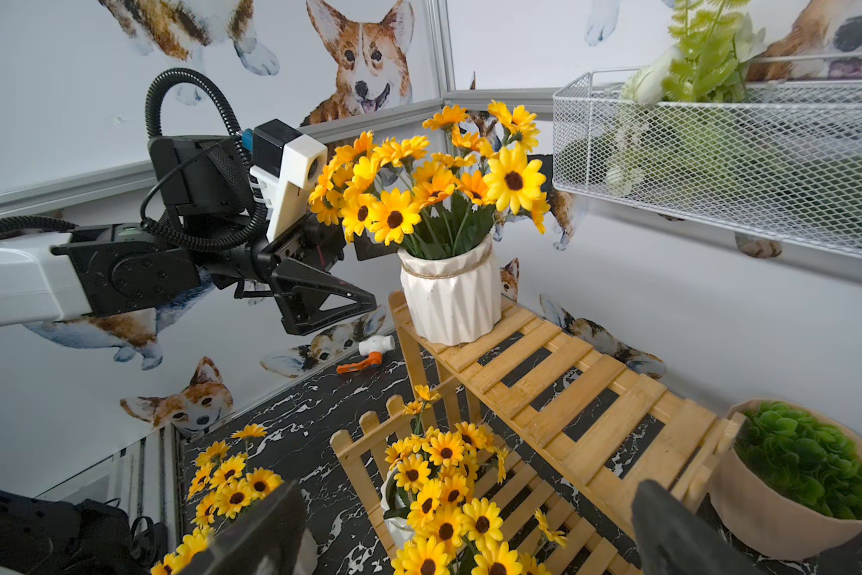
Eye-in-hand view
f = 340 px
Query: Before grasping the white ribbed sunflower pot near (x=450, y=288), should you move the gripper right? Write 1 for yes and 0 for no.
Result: 0
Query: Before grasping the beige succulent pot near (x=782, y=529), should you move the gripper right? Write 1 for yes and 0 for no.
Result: 1
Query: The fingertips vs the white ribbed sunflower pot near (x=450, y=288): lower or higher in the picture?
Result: In the picture, the fingertips appear lower than the white ribbed sunflower pot near (x=450, y=288).
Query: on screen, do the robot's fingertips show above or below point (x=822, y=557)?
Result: The robot's fingertips appear above point (x=822, y=557) in the photo.
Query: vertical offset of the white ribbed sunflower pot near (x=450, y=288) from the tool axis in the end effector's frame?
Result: Go 2.4 cm down.
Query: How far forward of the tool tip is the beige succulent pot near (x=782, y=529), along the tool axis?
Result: It's 15.5 cm.
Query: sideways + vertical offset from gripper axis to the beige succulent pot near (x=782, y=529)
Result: Go 32.4 cm right and 26.0 cm down.
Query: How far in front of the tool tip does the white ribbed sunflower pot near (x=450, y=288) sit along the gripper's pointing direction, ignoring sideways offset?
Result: About 19.2 cm.
